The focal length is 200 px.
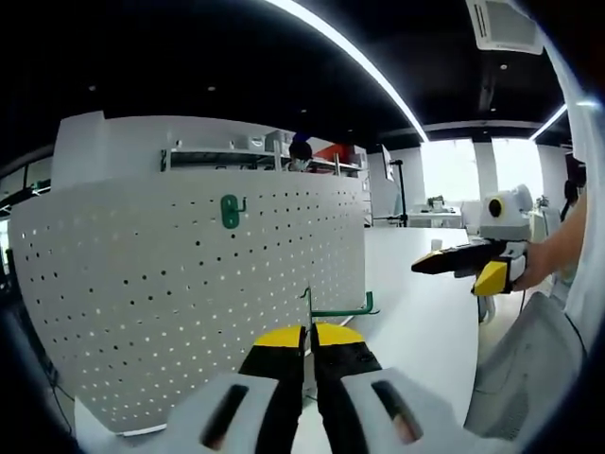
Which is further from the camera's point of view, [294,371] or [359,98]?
[359,98]

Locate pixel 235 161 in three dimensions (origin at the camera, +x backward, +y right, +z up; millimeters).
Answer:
(-2683, -1012, 1025)

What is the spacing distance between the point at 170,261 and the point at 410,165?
587.9cm

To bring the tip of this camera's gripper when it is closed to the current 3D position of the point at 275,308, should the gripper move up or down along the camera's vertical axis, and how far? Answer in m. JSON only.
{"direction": "down", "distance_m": 0.079}

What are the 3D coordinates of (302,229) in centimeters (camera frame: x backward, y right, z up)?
(-35.5, -0.5, 0.4)

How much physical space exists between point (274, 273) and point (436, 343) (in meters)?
0.389

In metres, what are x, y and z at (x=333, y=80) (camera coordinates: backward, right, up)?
(-2.362, 0.423, 2.256)

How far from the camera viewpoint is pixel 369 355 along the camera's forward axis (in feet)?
0.219

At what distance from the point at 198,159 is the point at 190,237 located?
2505 mm

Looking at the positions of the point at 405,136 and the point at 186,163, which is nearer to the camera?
the point at 186,163

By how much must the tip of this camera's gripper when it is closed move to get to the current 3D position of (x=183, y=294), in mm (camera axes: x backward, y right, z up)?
(-83, -148, -28)

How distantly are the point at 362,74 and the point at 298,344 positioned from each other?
332.0cm

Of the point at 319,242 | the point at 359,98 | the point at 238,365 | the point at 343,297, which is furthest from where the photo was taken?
the point at 359,98

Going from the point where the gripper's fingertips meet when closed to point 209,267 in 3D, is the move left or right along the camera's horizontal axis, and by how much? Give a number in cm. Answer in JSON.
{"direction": "left", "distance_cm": 12.0}

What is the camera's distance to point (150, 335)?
0.548 ft

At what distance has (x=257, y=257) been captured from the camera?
0.288 metres

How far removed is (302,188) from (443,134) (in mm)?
5864

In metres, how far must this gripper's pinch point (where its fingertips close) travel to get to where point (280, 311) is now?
0.222

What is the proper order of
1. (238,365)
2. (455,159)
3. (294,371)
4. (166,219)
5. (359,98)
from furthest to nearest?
(455,159)
(359,98)
(238,365)
(166,219)
(294,371)

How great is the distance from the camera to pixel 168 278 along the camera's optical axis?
193mm

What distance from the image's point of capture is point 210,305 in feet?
0.764

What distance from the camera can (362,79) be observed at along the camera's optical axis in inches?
92.69

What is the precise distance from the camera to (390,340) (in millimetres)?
384

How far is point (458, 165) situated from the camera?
4026 millimetres

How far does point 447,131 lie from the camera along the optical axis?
388.6 cm

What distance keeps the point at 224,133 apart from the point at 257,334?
3052 millimetres
